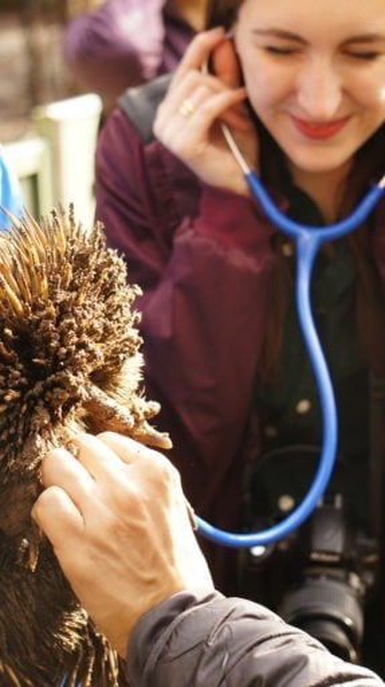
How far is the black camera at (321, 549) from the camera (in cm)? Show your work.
Endpoints: (317, 446), (294, 624)
Actual size ≈ 16.5 cm
Size in the image = sqrt((317 - 294)^2 + (624 - 446)^2) = 179 px
Focal length ≈ 1700 px
Distance = focal length * actual size / size in the image = 1700 * 16.5 / 179 = 156.7 cm
